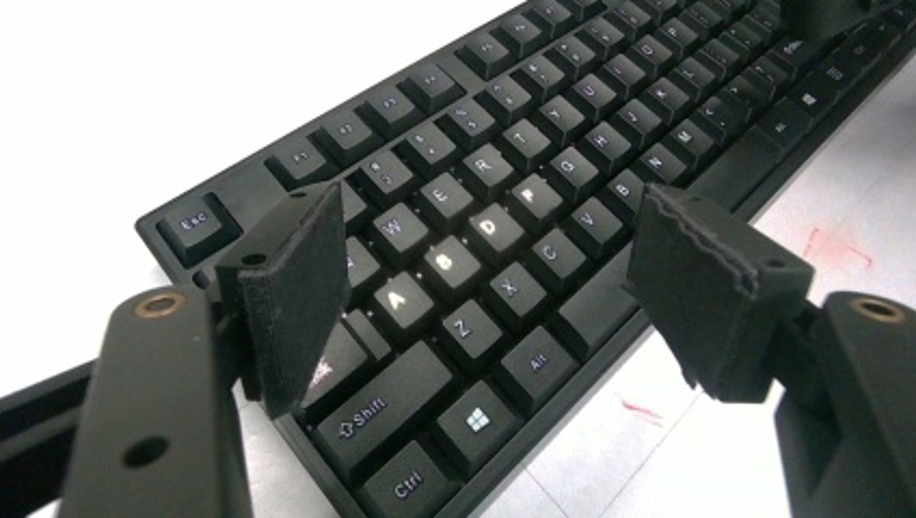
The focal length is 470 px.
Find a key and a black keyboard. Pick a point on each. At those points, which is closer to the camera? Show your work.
Key: at (372, 419), depth ≈ 12.2 cm
Black keyboard: at (493, 154), depth ≈ 16.1 cm
Compare the depths: 12.2 < 16.1
Closer: key
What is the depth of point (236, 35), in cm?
20.2
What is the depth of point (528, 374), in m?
0.13
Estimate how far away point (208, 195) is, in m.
0.15
